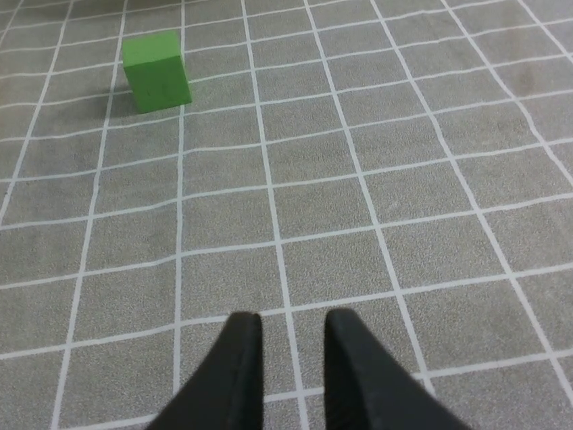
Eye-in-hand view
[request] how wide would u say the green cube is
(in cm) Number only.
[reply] 3.5
